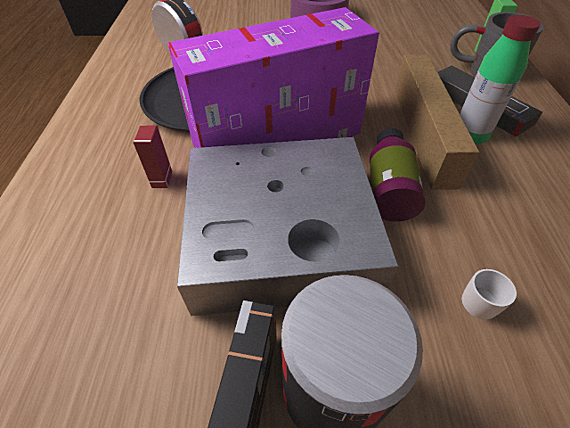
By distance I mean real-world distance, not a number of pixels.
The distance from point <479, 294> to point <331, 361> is 0.173 m.
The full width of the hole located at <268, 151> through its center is 0.015 m.
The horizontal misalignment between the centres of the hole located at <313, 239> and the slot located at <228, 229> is 0.072 m.
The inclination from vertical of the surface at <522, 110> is 90 deg.
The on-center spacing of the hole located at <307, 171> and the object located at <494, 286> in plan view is 0.186 m.
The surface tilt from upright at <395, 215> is 0 deg.
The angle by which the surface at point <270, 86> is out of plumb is 0 deg.
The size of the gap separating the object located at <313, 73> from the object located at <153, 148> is 0.034 m.
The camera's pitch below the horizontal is 50 deg.
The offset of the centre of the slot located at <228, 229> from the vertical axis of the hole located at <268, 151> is 0.103 m.
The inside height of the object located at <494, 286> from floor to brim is 0.026 m.
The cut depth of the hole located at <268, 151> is 0.004 m.
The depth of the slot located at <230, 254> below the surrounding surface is 0.009 m.
